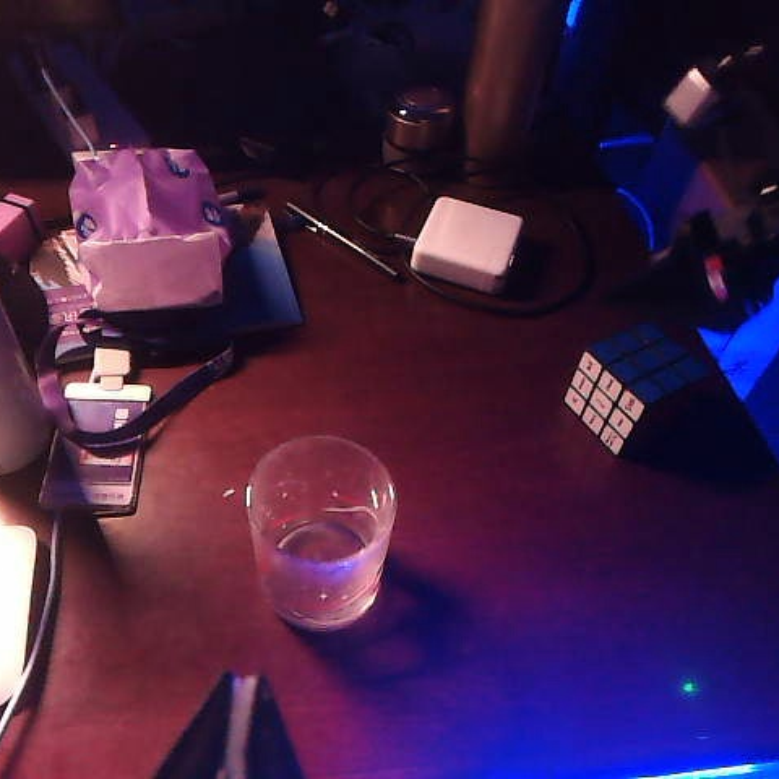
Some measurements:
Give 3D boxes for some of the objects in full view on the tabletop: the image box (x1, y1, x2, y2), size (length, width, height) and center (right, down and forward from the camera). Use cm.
- clear drinking glass: [247, 435, 396, 631], [7.7, 7.7, 9.5], [-3.9, 8.6, 41.7] cm

